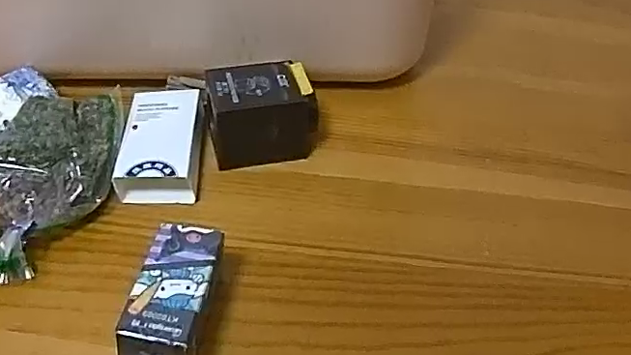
Q1. If this photo were printed on thin paper and viewed from the front, which side would the purple printed box located at (170, 306) be on, left or right?
A1. left

Q2. Hooking the purple printed box located at (170, 306) and towing it leftward across the picture would take it which way, away from the centre or toward the centre?
A2. away from the centre

